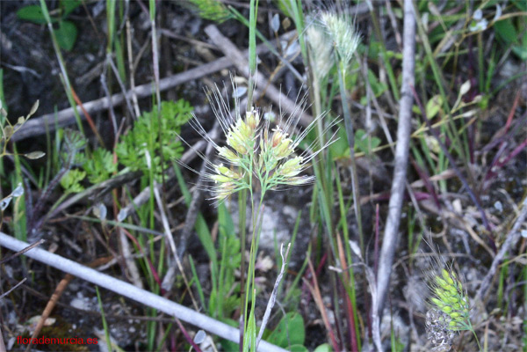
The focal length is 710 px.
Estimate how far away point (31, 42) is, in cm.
27.4
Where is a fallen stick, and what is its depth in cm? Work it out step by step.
Position in the image: (119, 97)
Edge pixels: (11, 139), (293, 33)
Size in the image = √((293 − 11)² + (139 − 33)²) = 301 px
True size ≈ 11.5 cm
Distance = focal length × true size / size in the image = 710 × 11.5 / 301 = 27.1 cm
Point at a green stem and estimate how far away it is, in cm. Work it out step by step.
Position in the image: (352, 150)
Edge pixels: (340, 62), (363, 253)
Size in the image = √((363 − 340)² + (253 − 62)²) = 192 px
True size ≈ 6.0 cm
Distance = focal length × true size / size in the image = 710 × 6.0 / 192 = 22.2 cm
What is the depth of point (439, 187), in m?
0.28
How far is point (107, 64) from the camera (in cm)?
27.1
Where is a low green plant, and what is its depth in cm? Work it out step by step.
Position in the image: (134, 149)
Edge pixels: (64, 187), (191, 113)
Size in the image = √((191 − 64)² + (187 − 113)²) = 147 px
True size ≈ 5.2 cm
Distance = focal length × true size / size in the image = 710 × 5.2 / 147 = 25.1 cm
